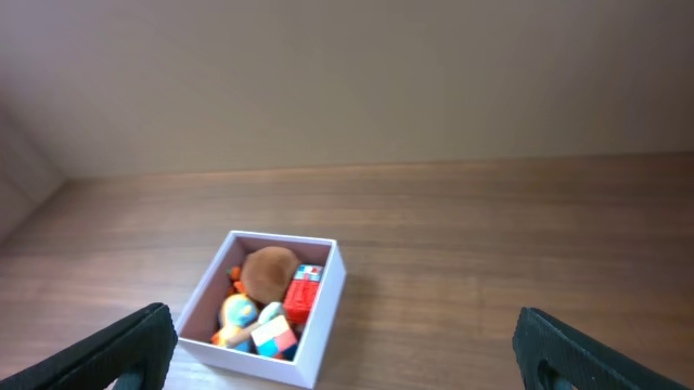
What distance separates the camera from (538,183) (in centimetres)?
66.8

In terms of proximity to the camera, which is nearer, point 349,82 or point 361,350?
point 361,350

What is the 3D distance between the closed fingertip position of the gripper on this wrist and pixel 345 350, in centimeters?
45.4

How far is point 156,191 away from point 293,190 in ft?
1.22

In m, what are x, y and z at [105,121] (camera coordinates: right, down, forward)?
(-0.576, -0.174, 0.843)

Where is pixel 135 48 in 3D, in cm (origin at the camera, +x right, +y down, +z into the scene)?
(-41.3, -28.8, 69.0)

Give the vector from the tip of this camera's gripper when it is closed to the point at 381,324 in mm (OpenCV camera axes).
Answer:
(56, 161, 430)

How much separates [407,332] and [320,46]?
49.8cm

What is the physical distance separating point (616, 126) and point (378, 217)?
0.47 metres

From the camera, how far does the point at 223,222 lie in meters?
0.75

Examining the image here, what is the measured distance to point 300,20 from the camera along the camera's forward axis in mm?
600

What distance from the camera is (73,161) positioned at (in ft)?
3.19

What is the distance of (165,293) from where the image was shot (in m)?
0.64

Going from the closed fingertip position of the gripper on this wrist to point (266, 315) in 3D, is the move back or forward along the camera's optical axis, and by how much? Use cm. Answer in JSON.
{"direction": "forward", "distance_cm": 41.8}

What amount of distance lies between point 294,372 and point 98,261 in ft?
1.81

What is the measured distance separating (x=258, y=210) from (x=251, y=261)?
0.739ft

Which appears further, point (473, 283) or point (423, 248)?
point (423, 248)

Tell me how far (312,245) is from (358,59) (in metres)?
0.34

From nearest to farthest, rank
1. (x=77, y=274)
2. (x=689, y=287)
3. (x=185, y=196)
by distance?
(x=689, y=287)
(x=77, y=274)
(x=185, y=196)

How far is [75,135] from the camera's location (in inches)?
35.23

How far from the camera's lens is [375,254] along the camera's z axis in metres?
0.62

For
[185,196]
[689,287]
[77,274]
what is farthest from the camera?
[185,196]

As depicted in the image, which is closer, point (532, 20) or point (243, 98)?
point (532, 20)

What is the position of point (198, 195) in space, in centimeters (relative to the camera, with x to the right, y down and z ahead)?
(-34.6, 0.4, 83.8)

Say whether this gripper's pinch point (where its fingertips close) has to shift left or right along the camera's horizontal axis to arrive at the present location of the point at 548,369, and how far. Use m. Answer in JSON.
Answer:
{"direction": "right", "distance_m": 0.047}

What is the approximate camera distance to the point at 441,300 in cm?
53.4

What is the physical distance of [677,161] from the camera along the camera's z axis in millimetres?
642
